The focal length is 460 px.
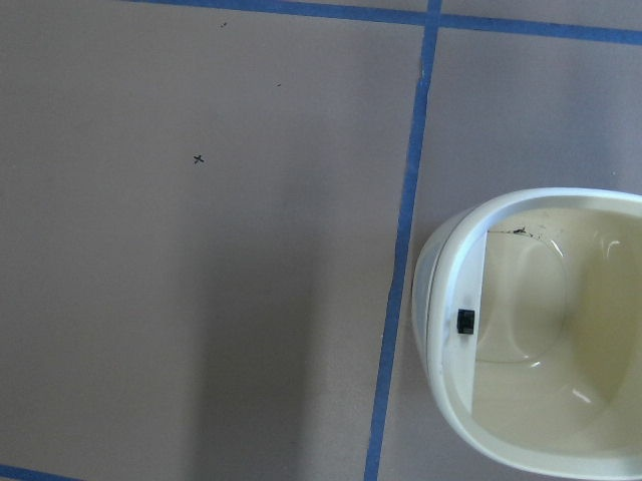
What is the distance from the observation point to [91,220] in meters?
0.374

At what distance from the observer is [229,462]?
365 mm

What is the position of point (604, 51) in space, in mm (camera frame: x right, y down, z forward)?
(206, -137, 338)

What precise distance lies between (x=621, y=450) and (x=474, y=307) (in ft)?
0.342

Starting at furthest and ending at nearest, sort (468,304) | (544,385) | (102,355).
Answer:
(102,355)
(544,385)
(468,304)

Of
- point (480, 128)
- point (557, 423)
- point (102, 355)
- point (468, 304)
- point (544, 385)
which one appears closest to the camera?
point (468, 304)

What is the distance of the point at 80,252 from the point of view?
1.231 ft

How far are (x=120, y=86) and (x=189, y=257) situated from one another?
0.484 ft

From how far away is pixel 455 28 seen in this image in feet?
1.141

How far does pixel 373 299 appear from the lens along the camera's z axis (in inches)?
13.94

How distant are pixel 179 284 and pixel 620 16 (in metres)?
0.388

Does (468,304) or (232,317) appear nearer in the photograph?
(468,304)

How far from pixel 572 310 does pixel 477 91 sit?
17.5 centimetres

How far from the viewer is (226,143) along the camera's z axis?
1.194ft

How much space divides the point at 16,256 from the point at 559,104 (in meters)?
0.442

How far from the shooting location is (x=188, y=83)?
36.6 centimetres

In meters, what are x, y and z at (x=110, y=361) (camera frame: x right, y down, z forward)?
(-0.170, 0.099, 0.374)

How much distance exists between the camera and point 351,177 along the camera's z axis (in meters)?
0.355

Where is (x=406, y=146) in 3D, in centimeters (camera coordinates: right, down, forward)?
(6.4, -7.0, 35.1)

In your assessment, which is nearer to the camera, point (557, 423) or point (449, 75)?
point (557, 423)

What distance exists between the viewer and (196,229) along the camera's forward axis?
367 millimetres

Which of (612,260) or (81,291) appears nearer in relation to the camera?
(612,260)

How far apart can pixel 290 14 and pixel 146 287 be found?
24.2cm
